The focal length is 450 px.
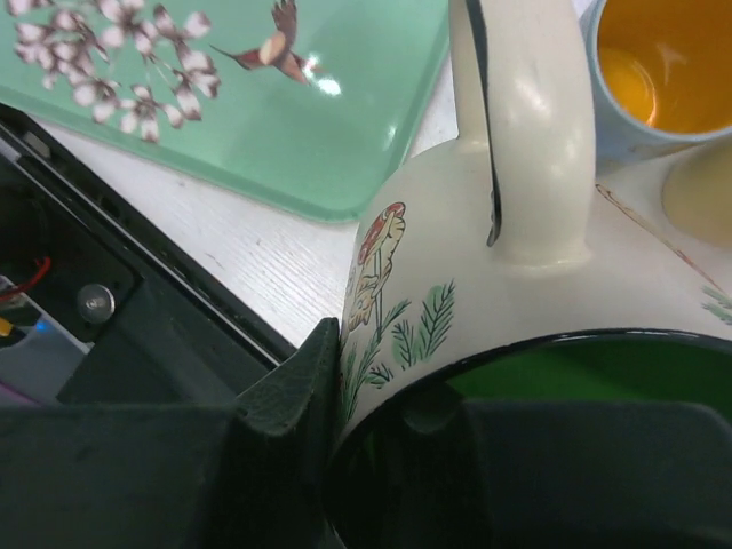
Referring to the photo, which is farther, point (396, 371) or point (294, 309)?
point (294, 309)

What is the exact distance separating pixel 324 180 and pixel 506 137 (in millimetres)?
253

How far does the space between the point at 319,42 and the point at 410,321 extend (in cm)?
27.8

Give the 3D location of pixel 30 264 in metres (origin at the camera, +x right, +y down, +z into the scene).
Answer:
(-0.251, -0.006, 0.335)

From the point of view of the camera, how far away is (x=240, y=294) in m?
0.330

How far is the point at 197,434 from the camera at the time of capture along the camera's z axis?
33 millimetres

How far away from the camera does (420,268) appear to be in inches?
3.83

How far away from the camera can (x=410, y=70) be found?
0.992 feet

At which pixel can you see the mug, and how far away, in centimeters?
[458, 287], 8.6 centimeters

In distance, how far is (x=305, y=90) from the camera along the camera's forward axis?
0.311 m

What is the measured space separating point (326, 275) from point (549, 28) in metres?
0.265

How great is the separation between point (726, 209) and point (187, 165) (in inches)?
12.86

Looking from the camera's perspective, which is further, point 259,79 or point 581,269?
point 259,79

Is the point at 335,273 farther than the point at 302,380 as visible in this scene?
Yes

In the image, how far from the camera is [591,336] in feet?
0.224

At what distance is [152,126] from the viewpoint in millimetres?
325

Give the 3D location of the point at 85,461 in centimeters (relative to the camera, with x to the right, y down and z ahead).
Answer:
(-1.9, 1.3, 3.1)

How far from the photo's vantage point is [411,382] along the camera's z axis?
78 millimetres
